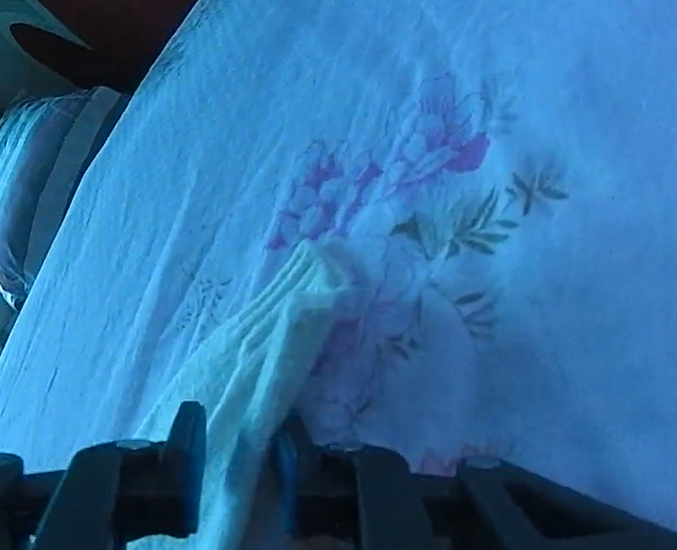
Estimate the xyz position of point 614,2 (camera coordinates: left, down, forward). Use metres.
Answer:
(-0.070, -0.066, 0.134)

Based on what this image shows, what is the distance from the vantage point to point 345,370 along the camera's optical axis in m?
0.143

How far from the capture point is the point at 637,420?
0.305 feet

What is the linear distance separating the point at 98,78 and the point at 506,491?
174.9cm

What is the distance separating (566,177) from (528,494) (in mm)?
71

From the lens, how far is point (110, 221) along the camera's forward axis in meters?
0.332

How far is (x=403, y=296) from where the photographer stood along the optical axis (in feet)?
0.479

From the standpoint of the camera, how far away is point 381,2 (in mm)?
217

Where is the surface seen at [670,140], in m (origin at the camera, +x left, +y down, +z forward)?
(-0.066, -0.026, 0.110)

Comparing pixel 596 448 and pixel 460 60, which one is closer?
pixel 596 448

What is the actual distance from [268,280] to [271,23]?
163mm

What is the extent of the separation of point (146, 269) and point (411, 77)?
0.472 feet

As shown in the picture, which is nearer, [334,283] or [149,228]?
[334,283]

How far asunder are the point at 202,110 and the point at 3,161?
1.175 metres

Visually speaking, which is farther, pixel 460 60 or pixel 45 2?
pixel 45 2

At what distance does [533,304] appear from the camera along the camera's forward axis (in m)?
0.119

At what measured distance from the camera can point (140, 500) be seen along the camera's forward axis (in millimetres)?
87

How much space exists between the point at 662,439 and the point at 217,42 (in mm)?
324

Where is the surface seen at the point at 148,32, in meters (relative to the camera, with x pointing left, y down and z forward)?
(0.394, -0.523, 1.234)

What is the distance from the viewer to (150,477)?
0.298ft

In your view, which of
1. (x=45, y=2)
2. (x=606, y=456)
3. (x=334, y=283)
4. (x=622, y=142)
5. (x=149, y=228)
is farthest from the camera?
(x=45, y=2)

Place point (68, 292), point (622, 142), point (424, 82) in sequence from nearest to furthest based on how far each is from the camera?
1. point (622, 142)
2. point (424, 82)
3. point (68, 292)

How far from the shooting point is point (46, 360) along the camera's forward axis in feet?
1.013
